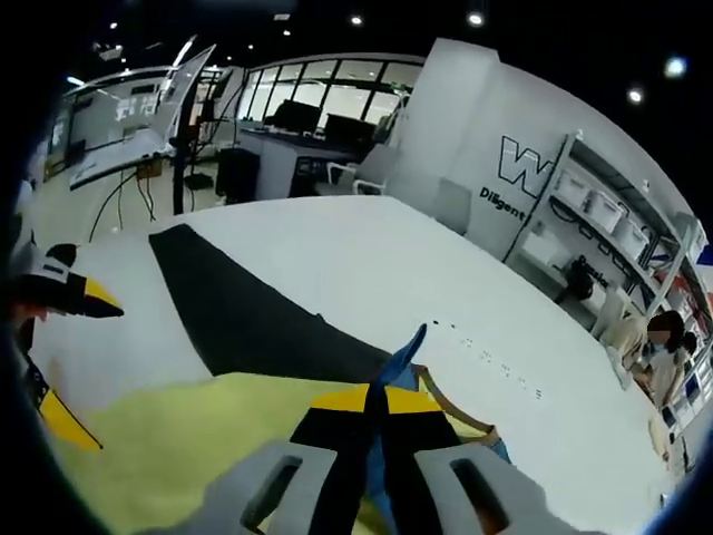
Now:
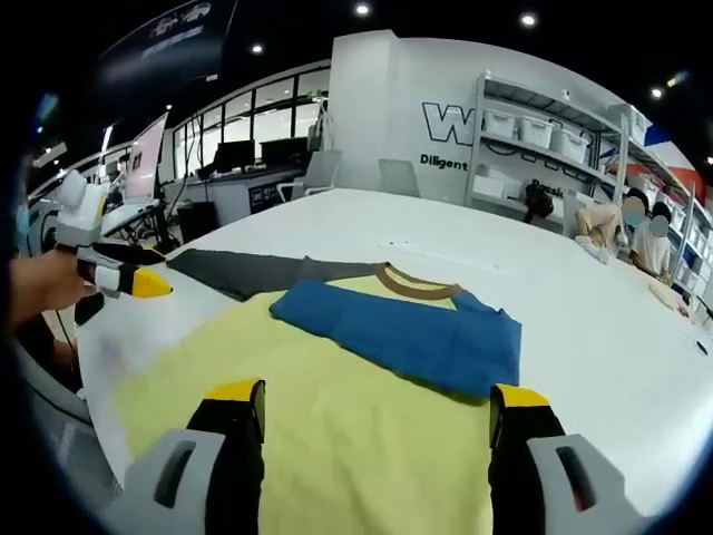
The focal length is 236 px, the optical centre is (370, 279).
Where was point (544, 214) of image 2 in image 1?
[580, 297]
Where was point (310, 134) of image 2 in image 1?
[380, 124]
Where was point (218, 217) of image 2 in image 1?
[259, 174]
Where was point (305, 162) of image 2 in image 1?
[365, 150]
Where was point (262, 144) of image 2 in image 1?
[329, 115]
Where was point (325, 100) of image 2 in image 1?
[407, 96]
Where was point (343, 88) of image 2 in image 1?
[429, 91]
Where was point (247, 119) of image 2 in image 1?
[323, 86]
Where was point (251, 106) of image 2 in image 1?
[331, 75]
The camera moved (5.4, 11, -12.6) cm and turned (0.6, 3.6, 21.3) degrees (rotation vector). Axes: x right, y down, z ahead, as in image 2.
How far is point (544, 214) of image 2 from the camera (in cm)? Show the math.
In image 1: (580, 297)
Lens distortion: too large to triangulate
Depth ≈ 155.2 cm
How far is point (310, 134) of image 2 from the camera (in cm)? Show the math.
In image 1: (380, 124)
Lens distortion: too large to triangulate
Depth ≈ 222.1 cm
